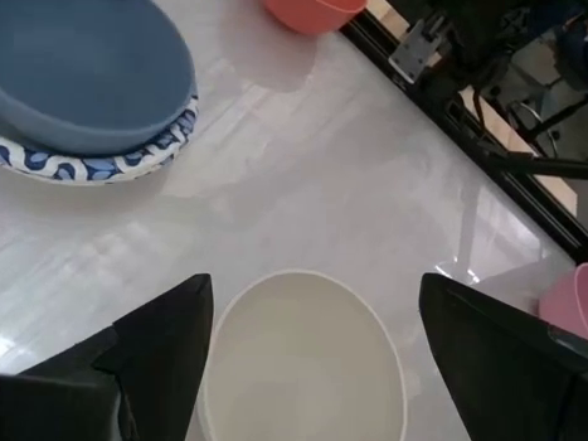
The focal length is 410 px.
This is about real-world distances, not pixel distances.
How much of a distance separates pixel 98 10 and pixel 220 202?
19.8cm

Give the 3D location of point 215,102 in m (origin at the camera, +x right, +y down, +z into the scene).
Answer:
(-0.083, -0.124, 0.427)

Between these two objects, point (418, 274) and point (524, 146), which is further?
point (524, 146)

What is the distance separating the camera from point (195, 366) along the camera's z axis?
0.089 m

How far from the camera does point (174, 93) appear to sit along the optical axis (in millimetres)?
328

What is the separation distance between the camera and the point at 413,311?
441 millimetres

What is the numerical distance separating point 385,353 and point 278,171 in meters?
0.210

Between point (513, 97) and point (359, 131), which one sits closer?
point (359, 131)

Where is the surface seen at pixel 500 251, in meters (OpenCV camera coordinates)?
(0.292, 0.044, 0.584)

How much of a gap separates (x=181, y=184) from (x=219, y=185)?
0.121 ft

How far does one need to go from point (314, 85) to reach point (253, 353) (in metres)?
0.355

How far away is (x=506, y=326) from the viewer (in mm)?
75

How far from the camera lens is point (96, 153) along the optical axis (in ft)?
0.932

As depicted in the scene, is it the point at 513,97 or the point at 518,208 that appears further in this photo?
the point at 513,97

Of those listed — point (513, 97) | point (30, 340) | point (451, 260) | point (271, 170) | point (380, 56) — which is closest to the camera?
point (30, 340)

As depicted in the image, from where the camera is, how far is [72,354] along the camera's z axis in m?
0.063

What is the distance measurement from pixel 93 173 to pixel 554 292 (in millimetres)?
546

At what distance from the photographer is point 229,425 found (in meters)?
0.291

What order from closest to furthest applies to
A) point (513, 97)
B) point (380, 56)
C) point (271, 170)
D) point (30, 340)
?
1. point (30, 340)
2. point (271, 170)
3. point (380, 56)
4. point (513, 97)

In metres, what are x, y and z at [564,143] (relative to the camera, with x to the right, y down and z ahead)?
(1.828, -0.524, 2.800)

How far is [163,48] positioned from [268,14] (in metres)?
0.259

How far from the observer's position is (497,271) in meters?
0.560

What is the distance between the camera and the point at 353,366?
328 millimetres
